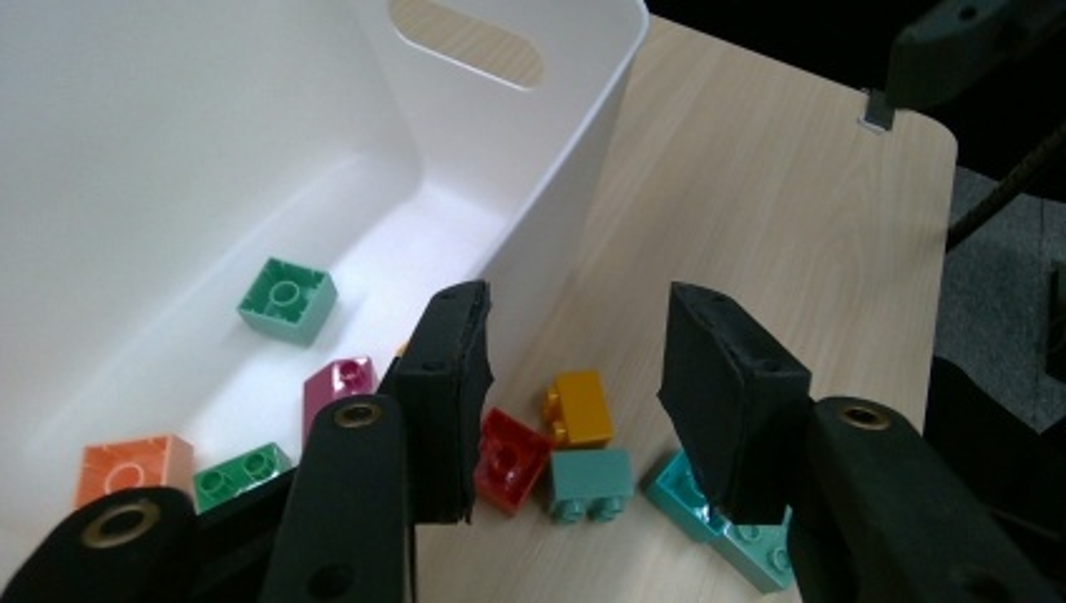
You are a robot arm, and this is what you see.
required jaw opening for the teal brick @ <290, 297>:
35 millimeters
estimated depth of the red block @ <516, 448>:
233 millimeters
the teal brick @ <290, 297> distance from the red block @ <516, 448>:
130 millimeters
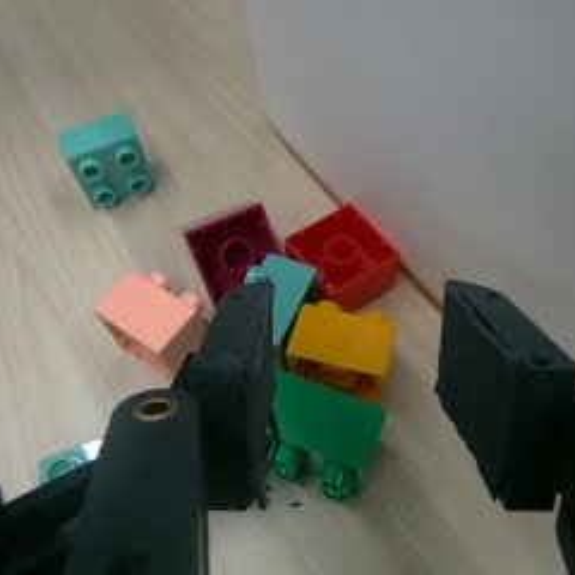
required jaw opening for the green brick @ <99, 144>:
30 millimeters
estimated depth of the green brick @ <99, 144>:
219 millimeters
